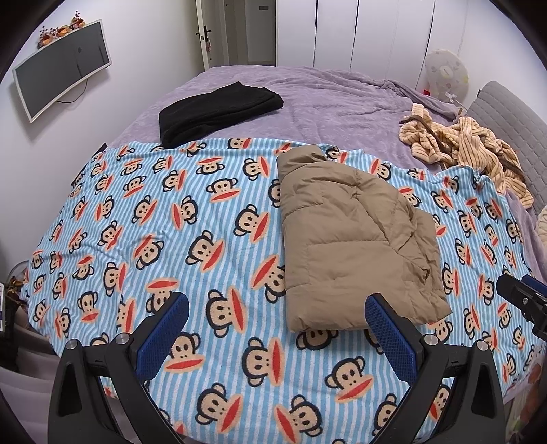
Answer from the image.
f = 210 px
<question>What's the camera depth reading for the purple bedspread at (325, 99) in millimetres? A rough figure will do. Just the number.</question>
<answer>796</answer>
<question>What is the depth value of the folded black garment at (219, 113) in millimetres? A rough figure will do. Just the number.</question>
<answer>618</answer>
<question>How distant is the purple bedspread at (325, 99) from the tan puffer jacket at (352, 239) in millimetres? A rough figure will do. Just the number.</question>
<answer>797</answer>
<question>Compute the depth of the tan puffer jacket at (352, 239) in camera coordinates. (Unit: millimetres) A rough figure will do. Just the number.</question>
<answer>298</answer>
<question>What distance is the blue striped monkey-print blanket at (171, 219) from the camera at in millimetres? A rough figure will do. Just the number.</question>
<answer>436</answer>
<question>What's the depth of the surface at (110, 184) in this frame in millimetres? A rough figure will do. Just the number.</question>
<answer>487</answer>
<question>For my depth test, please say which of the surface at (198, 172) and the surface at (243, 252) is the farther object.</question>
<answer>surface at (198, 172)</answer>
